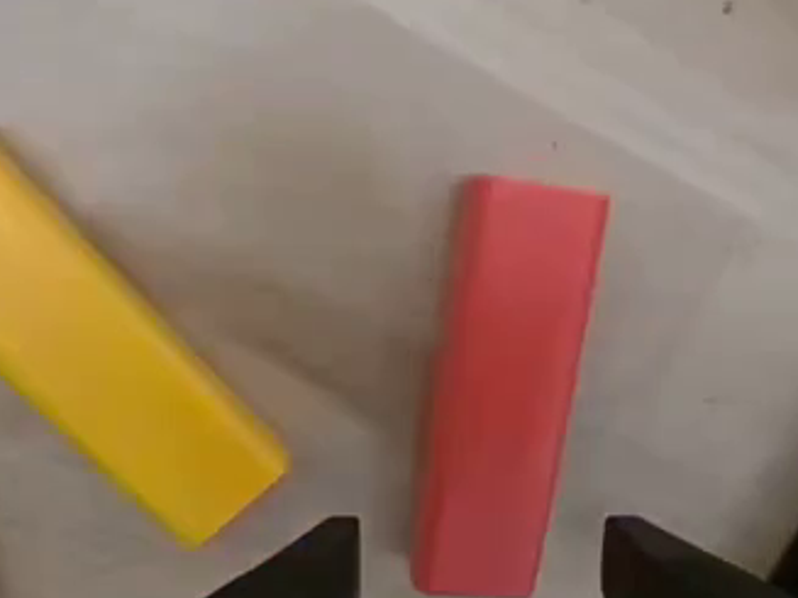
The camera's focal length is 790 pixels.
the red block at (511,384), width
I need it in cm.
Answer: 2.5cm
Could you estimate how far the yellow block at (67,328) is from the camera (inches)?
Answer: 5.0in from the camera.
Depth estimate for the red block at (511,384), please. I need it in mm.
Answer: Depth: 139mm.
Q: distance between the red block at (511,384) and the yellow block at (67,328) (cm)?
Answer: It's about 7.4cm.
